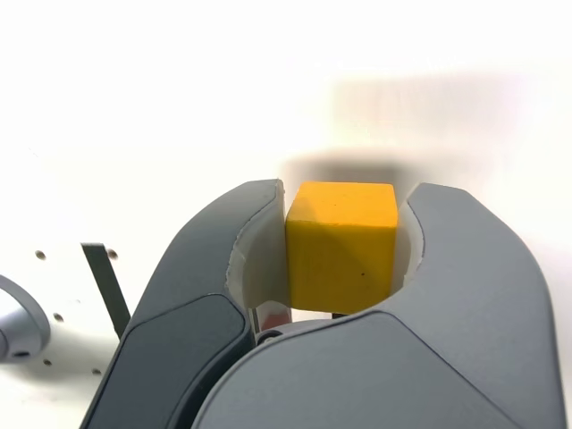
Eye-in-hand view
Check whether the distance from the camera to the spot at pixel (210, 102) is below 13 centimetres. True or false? False.
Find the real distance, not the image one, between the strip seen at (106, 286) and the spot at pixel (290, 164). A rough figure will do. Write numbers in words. Nineteen centimetres.
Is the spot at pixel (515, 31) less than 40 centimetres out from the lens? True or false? True.
